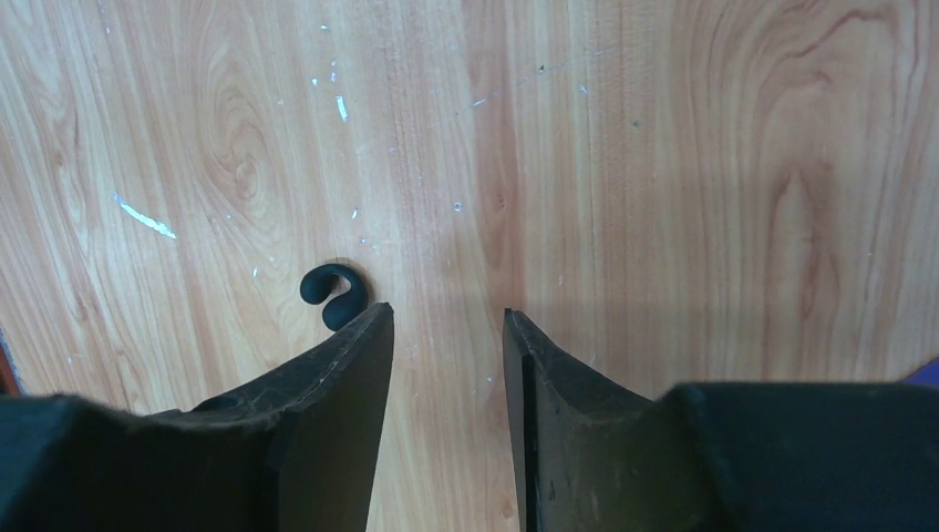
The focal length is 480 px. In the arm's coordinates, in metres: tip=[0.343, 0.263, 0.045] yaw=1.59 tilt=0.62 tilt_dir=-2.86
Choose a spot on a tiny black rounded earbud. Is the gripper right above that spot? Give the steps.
Tiny black rounded earbud: pixel (347, 305)
Where the gripper would land: (464, 288)
Offset right in the picture ≈ -0.045 m
Offset up in the picture ≈ -0.008 m
Picture right, in the arm's axes = (cos(yaw), sin(yaw)) = (cos(1.59), sin(1.59)) = (-0.019, 1.000)
Picture up, in the arm's axes = (-sin(yaw), cos(yaw)) = (-1.000, -0.019)
Move = offset right · picture right + offset up · picture up = -0.045 · (-0.019, 1.000) + (-0.008) · (-1.000, -0.019) = (0.009, -0.045) m
Goal = tip + move = (0.343, 0.263) + (0.009, -0.045) = (0.352, 0.218) m
Distance to move = √(0.009² + (-0.045)²) = 0.046 m
Lined up (within 0.02 m)? 0.046 ≥ 0.02, so no
